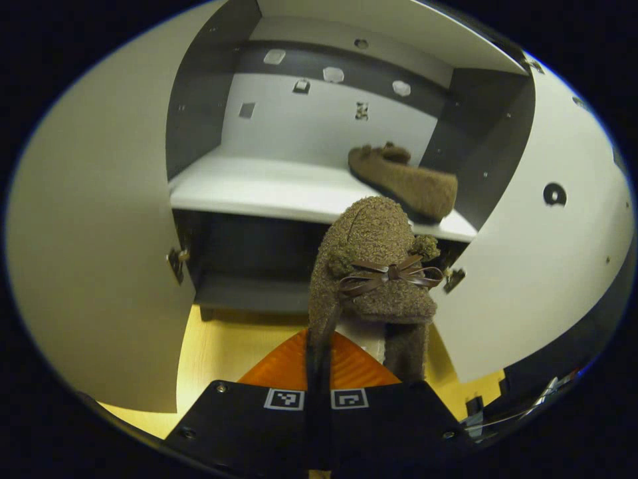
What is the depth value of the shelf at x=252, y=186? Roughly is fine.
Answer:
10 in
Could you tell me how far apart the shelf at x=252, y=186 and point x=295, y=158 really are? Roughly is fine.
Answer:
9 in
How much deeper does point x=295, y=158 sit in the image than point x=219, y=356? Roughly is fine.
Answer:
4 in
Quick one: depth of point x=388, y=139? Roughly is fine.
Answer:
16 in
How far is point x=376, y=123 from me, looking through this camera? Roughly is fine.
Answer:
15 in
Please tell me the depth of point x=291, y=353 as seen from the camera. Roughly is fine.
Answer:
4 in
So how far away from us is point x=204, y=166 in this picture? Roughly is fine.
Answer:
11 in
